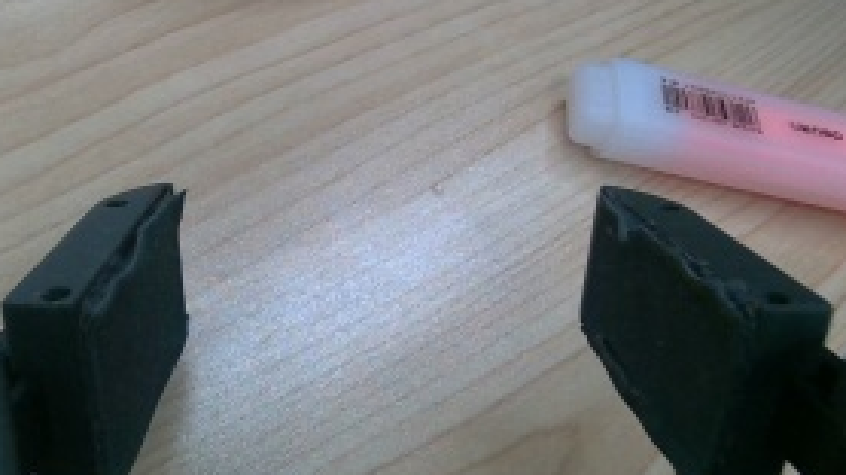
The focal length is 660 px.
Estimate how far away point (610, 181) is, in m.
0.151
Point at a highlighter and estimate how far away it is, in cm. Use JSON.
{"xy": [658, 120], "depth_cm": 14.3}
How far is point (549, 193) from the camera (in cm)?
14.6
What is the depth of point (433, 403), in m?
0.117
